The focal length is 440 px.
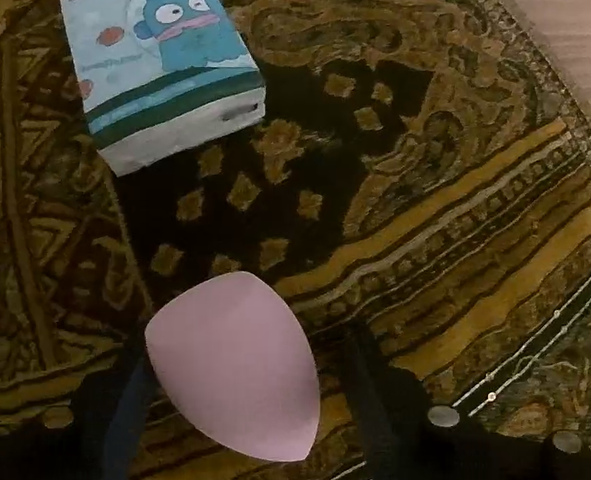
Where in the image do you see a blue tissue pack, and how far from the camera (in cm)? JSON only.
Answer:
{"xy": [164, 76], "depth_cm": 11.4}

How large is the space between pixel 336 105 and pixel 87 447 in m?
0.127

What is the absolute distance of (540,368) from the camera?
0.128 metres

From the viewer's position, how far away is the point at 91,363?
119 mm

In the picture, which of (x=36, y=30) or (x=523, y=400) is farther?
(x=36, y=30)

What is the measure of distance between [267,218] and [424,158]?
0.057m

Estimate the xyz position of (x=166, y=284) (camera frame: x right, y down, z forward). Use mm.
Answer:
(-38, 14, 127)

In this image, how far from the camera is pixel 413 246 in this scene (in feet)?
0.446

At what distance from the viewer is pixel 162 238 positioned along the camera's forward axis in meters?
0.131

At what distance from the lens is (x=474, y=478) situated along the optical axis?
59 millimetres

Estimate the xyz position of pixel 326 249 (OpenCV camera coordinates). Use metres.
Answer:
(0.010, 0.003, 0.134)

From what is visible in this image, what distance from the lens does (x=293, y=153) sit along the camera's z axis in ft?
0.462

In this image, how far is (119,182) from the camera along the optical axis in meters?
0.134

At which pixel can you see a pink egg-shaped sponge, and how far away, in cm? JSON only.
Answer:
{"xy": [238, 371], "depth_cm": 9.9}

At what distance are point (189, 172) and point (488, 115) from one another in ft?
0.365

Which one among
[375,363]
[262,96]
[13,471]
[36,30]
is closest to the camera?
[13,471]

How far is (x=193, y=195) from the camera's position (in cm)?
13.5

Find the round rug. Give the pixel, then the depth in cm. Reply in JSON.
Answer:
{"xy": [421, 153], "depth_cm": 14.4}

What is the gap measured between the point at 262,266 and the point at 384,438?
0.069m

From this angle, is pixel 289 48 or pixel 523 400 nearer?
pixel 523 400
